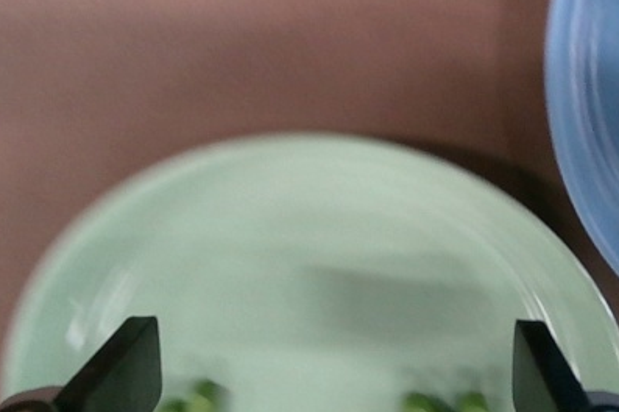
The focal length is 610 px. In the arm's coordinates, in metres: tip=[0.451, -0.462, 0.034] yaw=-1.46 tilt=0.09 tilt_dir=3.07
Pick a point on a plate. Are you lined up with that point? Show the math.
Plate: pixel (326, 278)
Where the gripper would land: (345, 291)
Error right in the image ≈ -0.007 m
Error up in the image ≈ 0.005 m
Image right, in the arm's axes = (cos(yaw), sin(yaw)) = (cos(-1.46), sin(-1.46)) = (0.111, -0.994)
Image up, in the arm's axes = (-sin(yaw), cos(yaw)) = (0.994, 0.111)
Move = error right × image right + error up × image up = -0.007 × (0.111, -0.994) + 0.005 × (0.994, 0.111) = (0.004, 0.008) m
Target = tip + move = (0.451, -0.462) + (0.004, 0.008) = (0.455, -0.454) m
Distance to move = √(0.004² + 0.008²) = 0.009 m
Lined up (within 0.02 m)? 0.009 < 0.02, so yes
